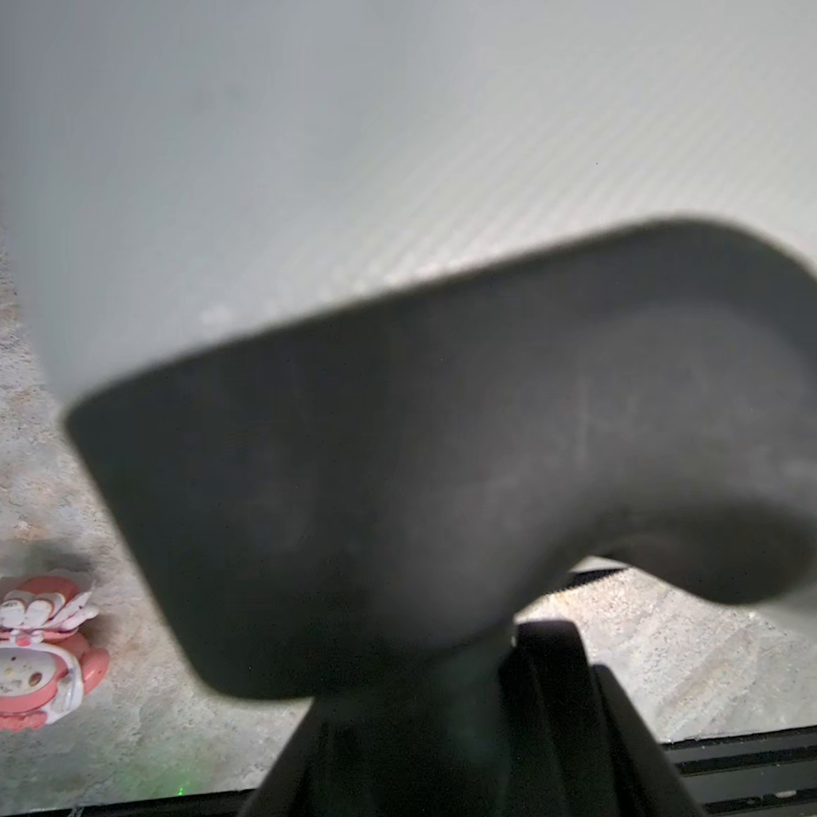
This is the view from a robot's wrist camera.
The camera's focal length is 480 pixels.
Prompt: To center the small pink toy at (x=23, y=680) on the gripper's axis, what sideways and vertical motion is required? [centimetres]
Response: It's 19.3 cm to the left and 10.3 cm down in the gripper's frame.

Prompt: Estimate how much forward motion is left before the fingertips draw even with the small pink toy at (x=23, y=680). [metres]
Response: 0.072 m more.

